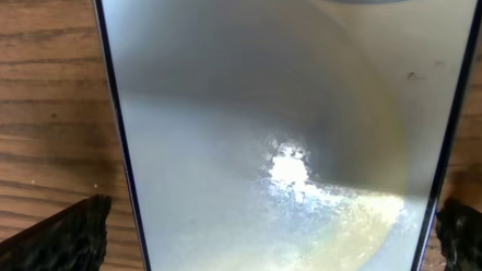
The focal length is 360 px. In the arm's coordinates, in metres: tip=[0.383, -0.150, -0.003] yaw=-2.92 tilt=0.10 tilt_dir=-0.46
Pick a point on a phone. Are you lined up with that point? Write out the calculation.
Phone: pixel (290, 8)
Where the gripper would land: (274, 213)
Gap right in the image ≈ 0.003 m
Gap up in the image ≈ 0.056 m
Image right, in the arm's axes = (cos(yaw), sin(yaw)) = (cos(-2.92), sin(-2.92)) = (-0.976, -0.220)
Image up, in the arm's axes = (-sin(yaw), cos(yaw)) = (0.220, -0.976)
Move = gap right × image right + gap up × image up = 0.003 × (-0.976, -0.220) + 0.056 × (0.220, -0.976) = (0.009, -0.055) m
Target = tip + move = (0.383, -0.150) + (0.009, -0.055) = (0.392, -0.205) m
Length of the move = √(0.009² + (-0.055)²) = 0.056 m
Lined up (within 0.02 m)? 0.056 ≥ 0.02, so no
